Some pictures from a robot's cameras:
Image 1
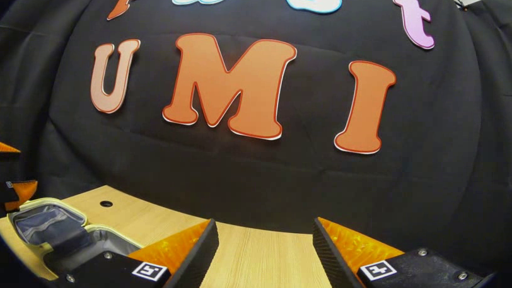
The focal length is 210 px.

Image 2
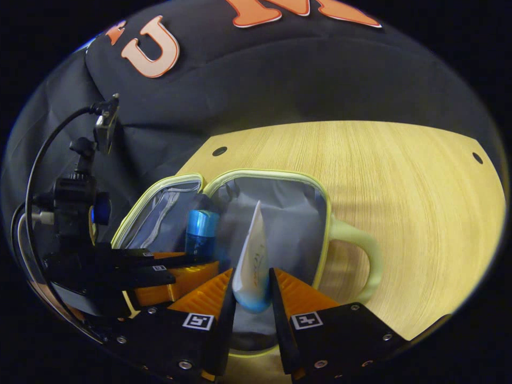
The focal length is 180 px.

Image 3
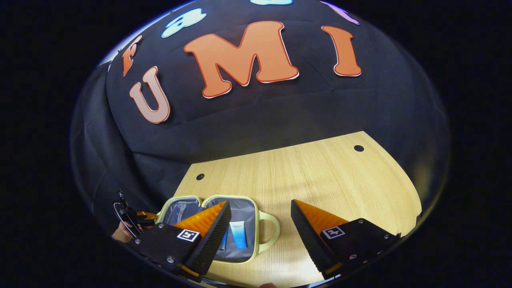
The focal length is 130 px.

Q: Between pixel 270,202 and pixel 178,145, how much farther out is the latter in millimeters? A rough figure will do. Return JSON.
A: {"estimate_mm": 160}
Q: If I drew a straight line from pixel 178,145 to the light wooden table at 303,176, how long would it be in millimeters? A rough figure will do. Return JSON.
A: {"estimate_mm": 617}
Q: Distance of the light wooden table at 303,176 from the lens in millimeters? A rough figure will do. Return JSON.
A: {"estimate_mm": 471}
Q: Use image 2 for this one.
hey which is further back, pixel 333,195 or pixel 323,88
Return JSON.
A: {"estimate": "pixel 323,88"}
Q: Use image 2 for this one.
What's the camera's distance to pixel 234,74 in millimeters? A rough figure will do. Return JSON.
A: {"estimate_mm": 345}
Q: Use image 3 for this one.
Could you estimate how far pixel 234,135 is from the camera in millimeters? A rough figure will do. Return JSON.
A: {"estimate_mm": 559}
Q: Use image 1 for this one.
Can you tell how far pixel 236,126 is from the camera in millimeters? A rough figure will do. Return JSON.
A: {"estimate_mm": 529}
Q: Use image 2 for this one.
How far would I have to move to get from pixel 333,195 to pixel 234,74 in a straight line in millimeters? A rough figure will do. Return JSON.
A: {"estimate_mm": 406}
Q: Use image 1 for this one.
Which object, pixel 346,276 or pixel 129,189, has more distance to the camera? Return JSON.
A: {"estimate": "pixel 129,189"}
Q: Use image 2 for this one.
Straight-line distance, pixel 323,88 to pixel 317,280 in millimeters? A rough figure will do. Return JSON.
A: {"estimate_mm": 447}
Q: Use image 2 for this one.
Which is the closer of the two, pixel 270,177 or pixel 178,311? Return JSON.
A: {"estimate": "pixel 178,311"}
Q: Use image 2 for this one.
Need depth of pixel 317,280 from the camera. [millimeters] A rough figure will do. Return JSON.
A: {"estimate_mm": 137}
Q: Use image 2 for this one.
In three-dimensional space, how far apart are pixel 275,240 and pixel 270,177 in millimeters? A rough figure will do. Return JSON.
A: {"estimate_mm": 110}
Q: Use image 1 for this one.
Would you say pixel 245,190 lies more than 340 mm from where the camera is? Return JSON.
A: {"estimate": true}
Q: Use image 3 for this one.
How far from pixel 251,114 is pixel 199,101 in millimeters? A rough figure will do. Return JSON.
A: {"estimate_mm": 213}
